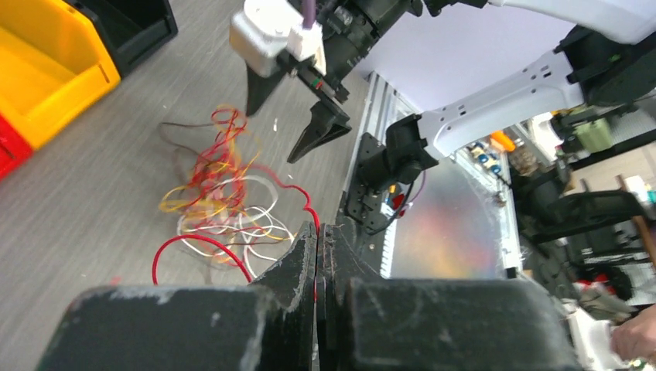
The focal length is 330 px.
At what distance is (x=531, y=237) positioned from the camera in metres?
2.585

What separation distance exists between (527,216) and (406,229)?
2146 mm

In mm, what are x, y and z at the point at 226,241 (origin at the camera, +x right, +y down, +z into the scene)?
(-125, 68, 410)

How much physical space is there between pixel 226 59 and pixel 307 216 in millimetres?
279

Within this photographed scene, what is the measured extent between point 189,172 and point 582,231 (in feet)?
9.048

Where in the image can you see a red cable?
(309, 200)

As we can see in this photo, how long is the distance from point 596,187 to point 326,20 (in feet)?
10.457

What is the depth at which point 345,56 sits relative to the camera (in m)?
0.302

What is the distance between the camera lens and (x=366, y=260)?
1.761 feet

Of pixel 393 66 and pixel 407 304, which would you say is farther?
pixel 393 66

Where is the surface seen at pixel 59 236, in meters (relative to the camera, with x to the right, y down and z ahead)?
(-0.252, 0.047, 0.311)

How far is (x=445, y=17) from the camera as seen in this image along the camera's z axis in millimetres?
670

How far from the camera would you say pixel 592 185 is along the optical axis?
2688 mm

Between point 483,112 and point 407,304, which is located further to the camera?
point 483,112

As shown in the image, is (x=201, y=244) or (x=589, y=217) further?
(x=589, y=217)

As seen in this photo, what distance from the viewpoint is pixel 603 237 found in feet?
10.193

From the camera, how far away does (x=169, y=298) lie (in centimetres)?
3.3

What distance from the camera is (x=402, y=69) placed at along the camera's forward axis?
30.81 inches
